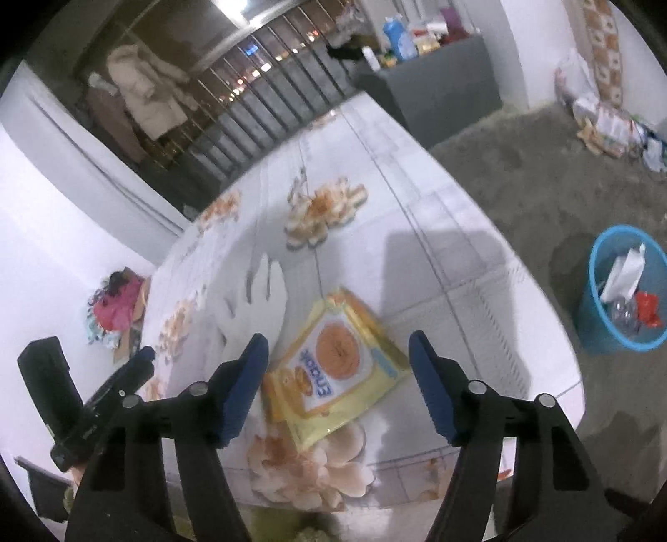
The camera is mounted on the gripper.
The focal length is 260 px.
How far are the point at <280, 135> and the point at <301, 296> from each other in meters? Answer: 2.241
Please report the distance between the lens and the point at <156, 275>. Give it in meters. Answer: 0.559
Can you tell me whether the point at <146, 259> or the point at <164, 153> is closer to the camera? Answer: point at <146, 259>
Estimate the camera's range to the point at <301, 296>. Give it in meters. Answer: 0.248
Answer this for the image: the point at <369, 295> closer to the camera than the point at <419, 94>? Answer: yes
